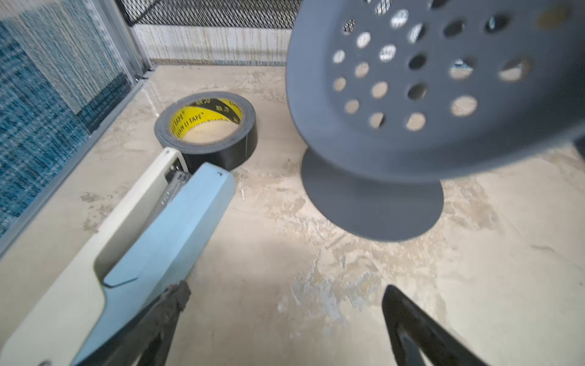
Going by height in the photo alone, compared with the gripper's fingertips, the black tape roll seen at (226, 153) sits higher.
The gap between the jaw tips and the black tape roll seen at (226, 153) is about 5.5 in.
